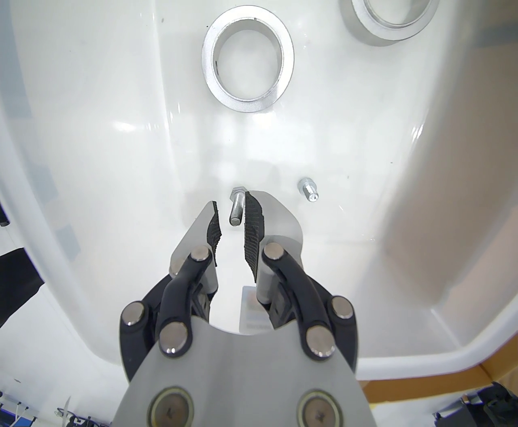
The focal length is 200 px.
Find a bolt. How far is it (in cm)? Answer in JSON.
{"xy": [306, 186], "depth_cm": 14.0}
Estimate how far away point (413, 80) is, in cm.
11.3
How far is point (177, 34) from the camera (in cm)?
10.7
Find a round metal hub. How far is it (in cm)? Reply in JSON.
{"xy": [240, 18], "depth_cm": 9.4}
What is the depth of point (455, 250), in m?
0.10
